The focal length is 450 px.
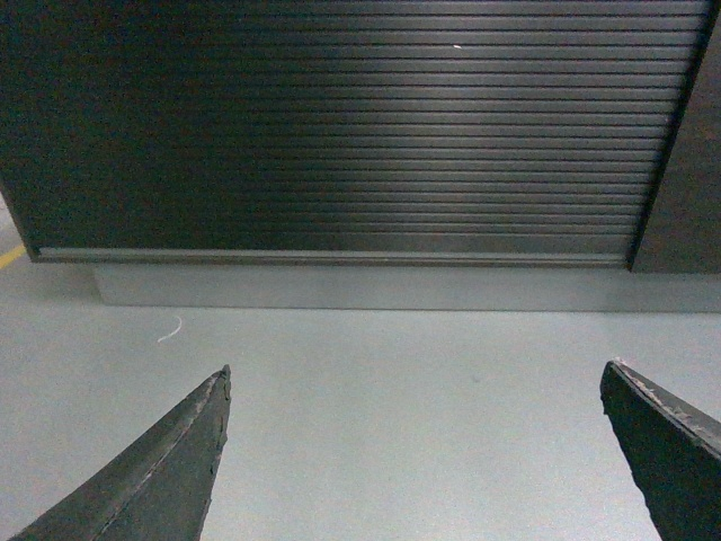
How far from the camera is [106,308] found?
3.887ft

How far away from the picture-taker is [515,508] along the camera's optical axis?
0.698 m

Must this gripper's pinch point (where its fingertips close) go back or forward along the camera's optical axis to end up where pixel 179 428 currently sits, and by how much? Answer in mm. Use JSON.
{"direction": "back", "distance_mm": 21}

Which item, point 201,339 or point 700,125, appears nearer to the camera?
point 700,125

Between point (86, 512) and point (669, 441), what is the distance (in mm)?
94

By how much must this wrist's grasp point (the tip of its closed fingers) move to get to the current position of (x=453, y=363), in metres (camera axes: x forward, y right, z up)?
(0.890, 0.173, -0.161)

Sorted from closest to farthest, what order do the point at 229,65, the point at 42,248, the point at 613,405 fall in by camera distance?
the point at 613,405 < the point at 229,65 < the point at 42,248

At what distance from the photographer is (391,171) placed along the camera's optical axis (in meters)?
0.916

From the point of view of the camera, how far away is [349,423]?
0.846m

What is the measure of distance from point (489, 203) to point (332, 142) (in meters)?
0.345

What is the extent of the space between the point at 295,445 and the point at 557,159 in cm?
74.0

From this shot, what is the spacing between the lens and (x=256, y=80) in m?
0.832

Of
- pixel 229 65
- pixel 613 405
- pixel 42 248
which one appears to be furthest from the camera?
pixel 42 248

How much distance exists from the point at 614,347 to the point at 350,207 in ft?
2.233

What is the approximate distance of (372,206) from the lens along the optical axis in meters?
0.955

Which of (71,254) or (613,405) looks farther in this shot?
(71,254)

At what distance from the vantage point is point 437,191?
3.063 ft

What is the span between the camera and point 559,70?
2.668ft

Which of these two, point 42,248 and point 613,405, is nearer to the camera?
point 613,405

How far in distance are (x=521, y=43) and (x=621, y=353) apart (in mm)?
688

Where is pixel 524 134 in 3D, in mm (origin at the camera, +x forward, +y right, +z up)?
(873, 298, 280)

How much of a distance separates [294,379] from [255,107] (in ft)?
1.794

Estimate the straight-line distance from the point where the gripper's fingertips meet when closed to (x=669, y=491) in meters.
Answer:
0.051

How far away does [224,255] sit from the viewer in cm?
103.3

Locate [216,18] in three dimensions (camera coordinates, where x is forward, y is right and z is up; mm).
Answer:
(775, -264, 450)

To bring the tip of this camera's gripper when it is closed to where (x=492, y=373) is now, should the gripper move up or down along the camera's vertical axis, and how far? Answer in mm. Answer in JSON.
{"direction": "down", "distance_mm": 178}

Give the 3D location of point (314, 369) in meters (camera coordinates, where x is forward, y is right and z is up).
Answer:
(0.976, -0.119, -0.194)
